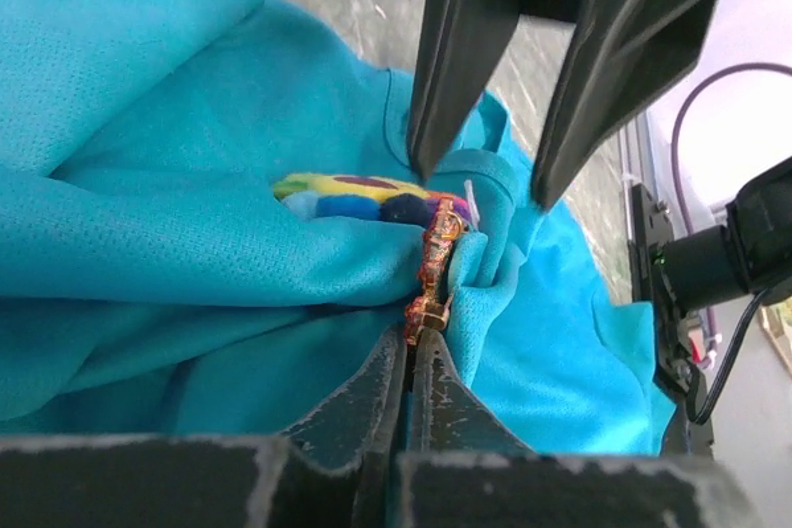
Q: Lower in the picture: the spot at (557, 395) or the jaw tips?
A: The spot at (557, 395).
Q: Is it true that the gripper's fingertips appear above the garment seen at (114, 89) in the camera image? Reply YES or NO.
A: NO.
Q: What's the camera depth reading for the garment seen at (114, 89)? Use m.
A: 0.148 m.
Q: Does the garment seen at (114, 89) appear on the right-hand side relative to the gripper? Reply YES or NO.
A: NO.
